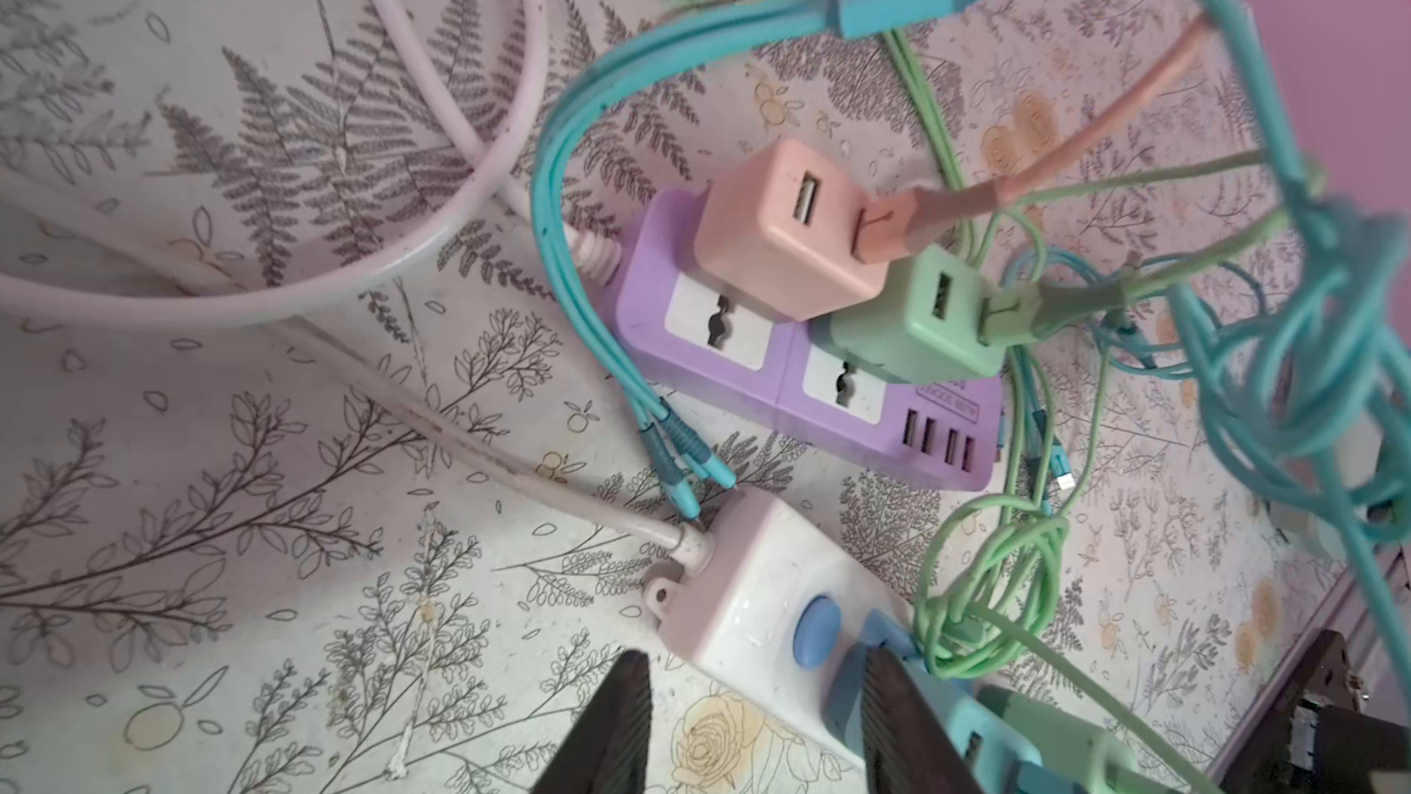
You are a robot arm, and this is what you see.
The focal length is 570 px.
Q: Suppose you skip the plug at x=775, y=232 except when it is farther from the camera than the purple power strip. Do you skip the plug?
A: yes
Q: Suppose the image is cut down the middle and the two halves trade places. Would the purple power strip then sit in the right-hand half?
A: no
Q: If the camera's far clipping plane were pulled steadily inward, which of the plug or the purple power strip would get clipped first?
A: the purple power strip
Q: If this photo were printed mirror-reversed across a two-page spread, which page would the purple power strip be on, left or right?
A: left
